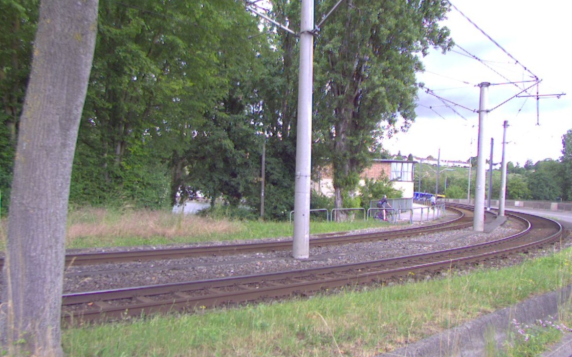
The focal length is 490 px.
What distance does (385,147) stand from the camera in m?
27.6

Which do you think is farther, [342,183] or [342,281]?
[342,183]

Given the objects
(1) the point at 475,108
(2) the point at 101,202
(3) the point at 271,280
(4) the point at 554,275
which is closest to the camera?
(4) the point at 554,275

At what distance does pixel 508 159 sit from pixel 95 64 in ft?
123

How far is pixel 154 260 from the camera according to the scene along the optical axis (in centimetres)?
985

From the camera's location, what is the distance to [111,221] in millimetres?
14339

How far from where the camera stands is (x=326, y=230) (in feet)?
65.0

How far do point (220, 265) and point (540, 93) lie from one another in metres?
17.2

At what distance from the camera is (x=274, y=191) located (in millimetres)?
29803

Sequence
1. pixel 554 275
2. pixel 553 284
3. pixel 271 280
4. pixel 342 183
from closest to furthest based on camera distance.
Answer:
pixel 553 284
pixel 554 275
pixel 271 280
pixel 342 183

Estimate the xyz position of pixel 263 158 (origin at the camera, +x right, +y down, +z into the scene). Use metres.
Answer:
(-1.42, -1.11, 29.47)

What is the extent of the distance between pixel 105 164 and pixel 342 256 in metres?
10.1

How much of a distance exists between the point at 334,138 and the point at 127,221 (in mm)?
16108

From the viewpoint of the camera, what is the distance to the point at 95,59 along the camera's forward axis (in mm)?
3038

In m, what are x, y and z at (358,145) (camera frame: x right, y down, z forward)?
(4.10, -1.79, 28.03)

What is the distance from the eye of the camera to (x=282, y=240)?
15815mm

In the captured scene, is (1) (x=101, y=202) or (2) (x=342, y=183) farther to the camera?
(2) (x=342, y=183)

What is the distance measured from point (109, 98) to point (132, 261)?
10.7 m

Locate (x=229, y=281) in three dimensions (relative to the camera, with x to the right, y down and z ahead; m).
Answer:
(-1.01, 1.77, 8.55)

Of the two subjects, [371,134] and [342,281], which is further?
[371,134]

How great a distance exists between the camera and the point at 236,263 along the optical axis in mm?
10238

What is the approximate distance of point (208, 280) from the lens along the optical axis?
822 cm

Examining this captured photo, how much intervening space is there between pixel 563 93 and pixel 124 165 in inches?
714
